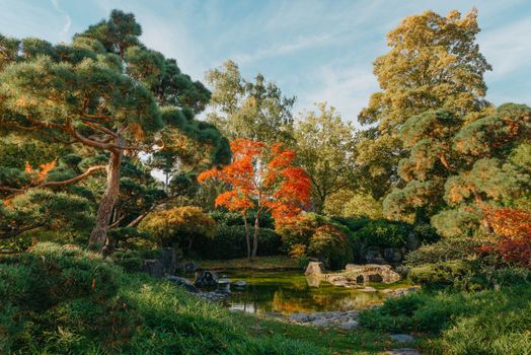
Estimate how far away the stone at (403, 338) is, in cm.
544.9
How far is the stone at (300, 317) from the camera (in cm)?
740.6
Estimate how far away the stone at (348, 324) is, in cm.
653.1
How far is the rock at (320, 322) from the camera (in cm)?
677.7
